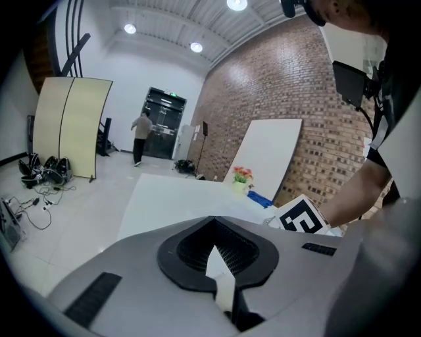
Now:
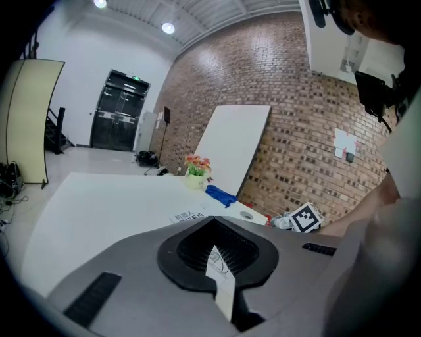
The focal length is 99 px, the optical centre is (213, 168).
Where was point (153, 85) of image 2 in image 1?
[189, 100]
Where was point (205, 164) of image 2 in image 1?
[248, 174]
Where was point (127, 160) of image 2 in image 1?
[167, 167]
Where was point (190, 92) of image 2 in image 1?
[225, 107]
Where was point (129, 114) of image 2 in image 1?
[168, 127]
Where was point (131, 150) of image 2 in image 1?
[171, 158]
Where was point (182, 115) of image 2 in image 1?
[219, 129]
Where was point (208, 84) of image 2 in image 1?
[242, 99]
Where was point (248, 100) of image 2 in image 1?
[281, 114]
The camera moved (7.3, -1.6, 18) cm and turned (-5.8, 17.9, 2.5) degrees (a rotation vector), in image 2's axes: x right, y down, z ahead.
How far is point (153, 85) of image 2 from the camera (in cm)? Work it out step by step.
Same point in image 1: (189, 100)
Lens distortion: too large to triangulate
Estimated depth ≈ 345.4 cm
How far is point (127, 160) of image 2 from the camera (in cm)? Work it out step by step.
Same point in image 1: (167, 167)
Lens distortion: too large to triangulate
Estimated depth ≈ 279.6 cm
